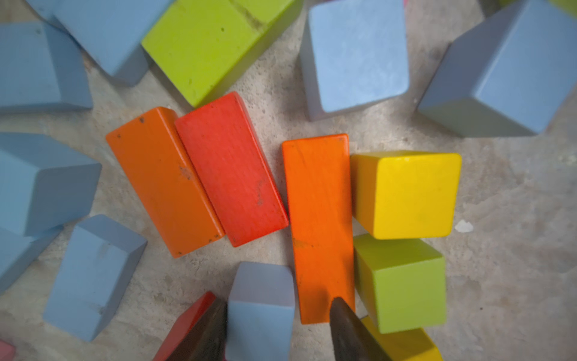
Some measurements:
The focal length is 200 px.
Query: Could you work out how far sideways the hand needs to shift to line up with the blue cube near 261,312? Tell me briefly.
Result: Should be 9 mm left.
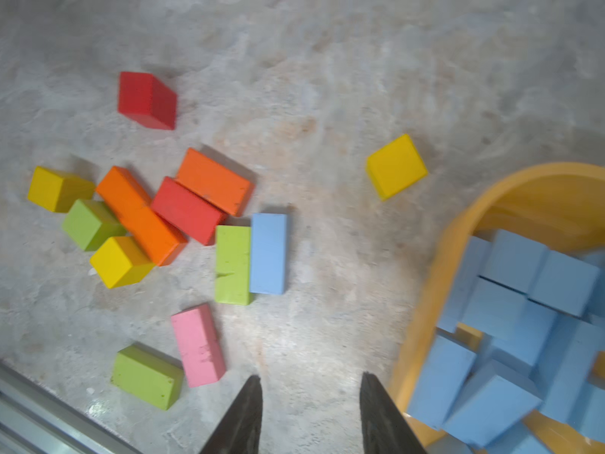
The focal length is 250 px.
Query: Could you work out how far sideways the hand needs to shift to line up with the green brick? Tell me briefly.
Result: Should be 67 mm left.
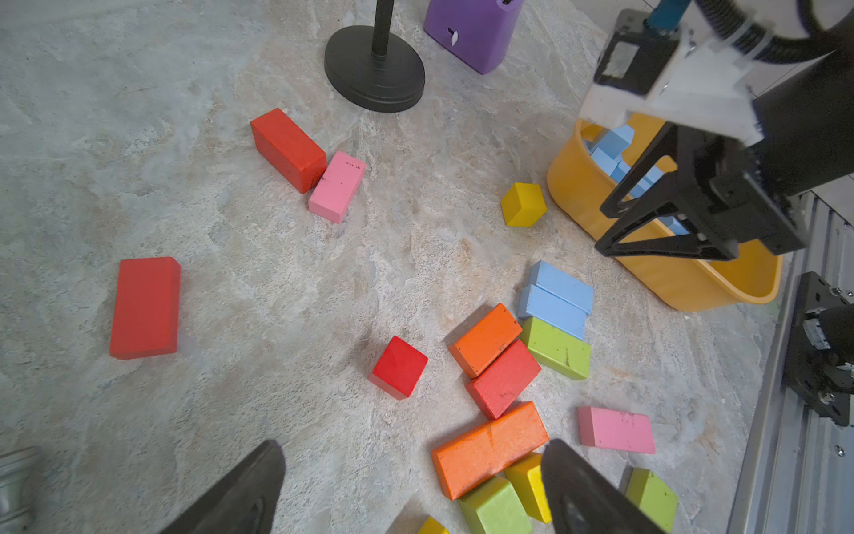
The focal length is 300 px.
Query: Could you work out how far sideways the hand needs to shift to line up with the red cube? Tell me briefly.
Result: Should be 10 mm left.
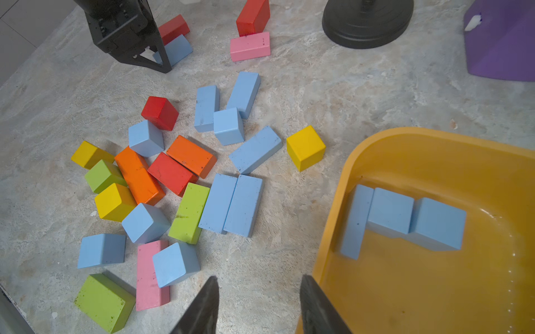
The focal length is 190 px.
Query: Could you work out how far sideways the hand needs to shift to line up with the blue building blocks near 234,206? Tell me briefly.
Result: Should be 30 mm left.
